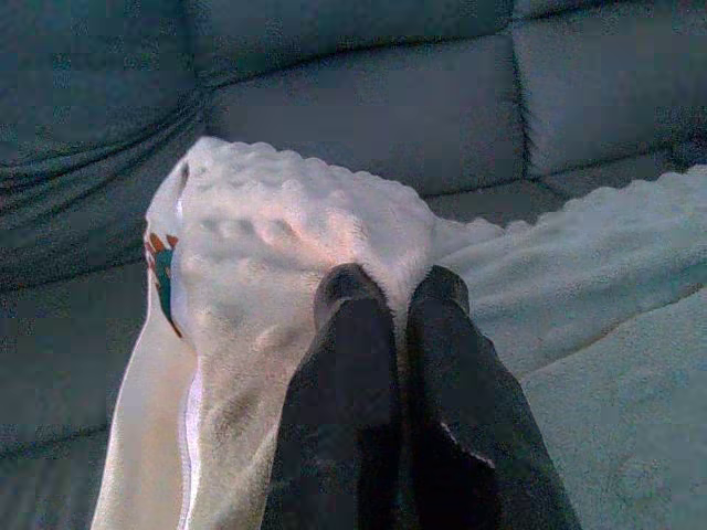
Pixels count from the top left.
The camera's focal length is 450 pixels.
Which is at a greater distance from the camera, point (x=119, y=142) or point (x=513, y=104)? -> point (x=513, y=104)
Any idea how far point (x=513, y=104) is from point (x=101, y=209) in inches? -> 26.9
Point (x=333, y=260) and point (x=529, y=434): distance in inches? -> 2.5
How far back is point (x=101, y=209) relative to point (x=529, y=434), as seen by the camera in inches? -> 22.7
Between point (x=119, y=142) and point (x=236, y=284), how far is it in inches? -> 24.3
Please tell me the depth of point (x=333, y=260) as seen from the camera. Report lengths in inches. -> 4.4
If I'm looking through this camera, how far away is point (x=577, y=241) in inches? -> 5.2
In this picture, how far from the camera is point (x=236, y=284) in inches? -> 4.7
